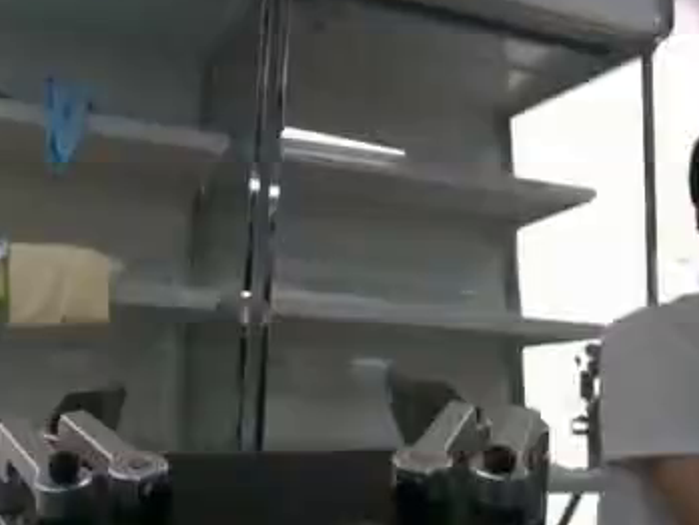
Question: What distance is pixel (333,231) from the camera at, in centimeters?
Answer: 188.0 centimeters

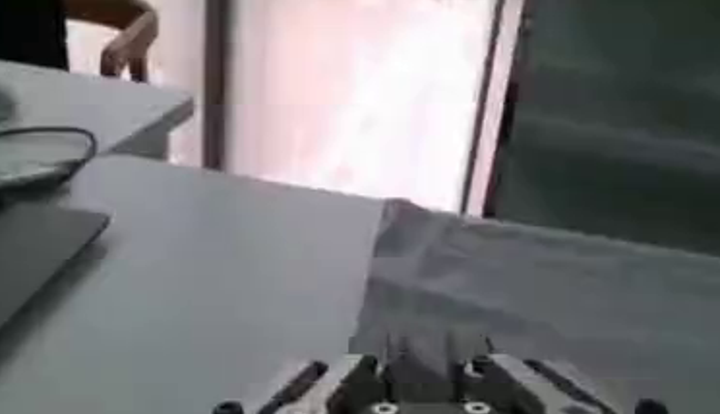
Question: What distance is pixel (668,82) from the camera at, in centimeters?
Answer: 127.3 centimeters

